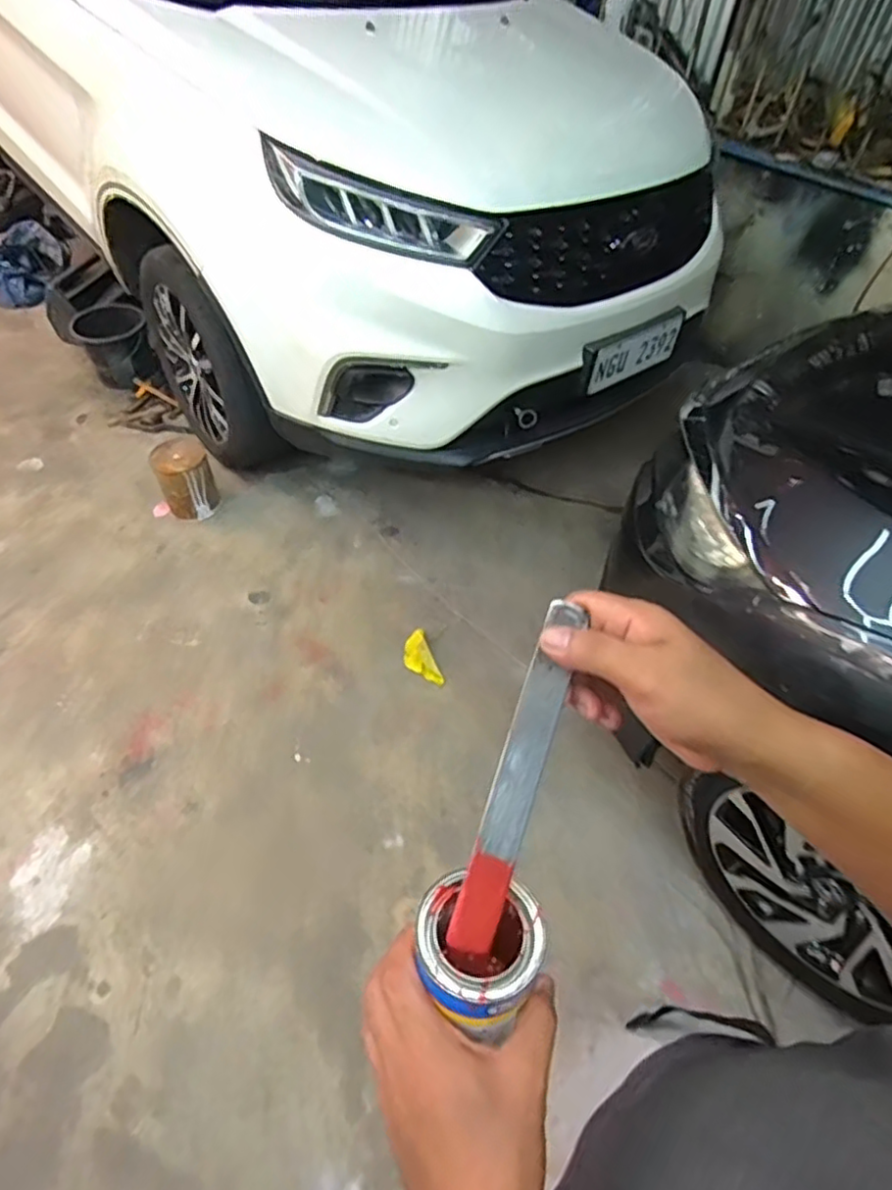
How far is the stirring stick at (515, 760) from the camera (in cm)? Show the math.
Opposite edges: (569, 601), (463, 961)
Actual size: about 21.0 cm
Size in the image = sqrt((569 - 463)^2 + (961 - 601)^2) = 375 px
Focal length: about 650 px
Depth = focal length * actual size / size in the image = 650 * 21.0 / 375 = 36.4 cm
